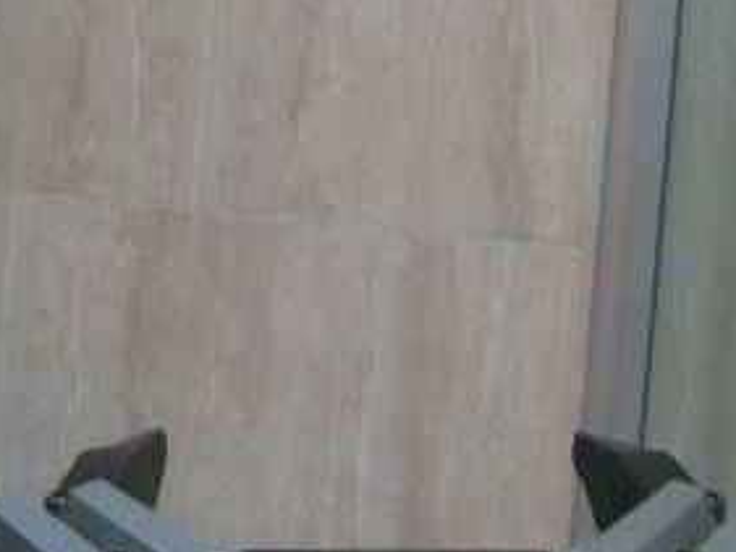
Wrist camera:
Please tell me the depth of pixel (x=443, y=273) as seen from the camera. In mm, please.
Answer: 678 millimeters.
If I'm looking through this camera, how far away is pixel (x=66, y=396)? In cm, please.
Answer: 61.0 centimeters.
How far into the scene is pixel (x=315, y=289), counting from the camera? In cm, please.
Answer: 65.0 centimeters.
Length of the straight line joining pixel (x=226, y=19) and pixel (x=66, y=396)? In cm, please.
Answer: 23.6 centimeters.
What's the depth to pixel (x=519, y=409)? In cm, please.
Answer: 70.9 centimeters.
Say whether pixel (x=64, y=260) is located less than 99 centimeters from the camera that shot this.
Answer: Yes.
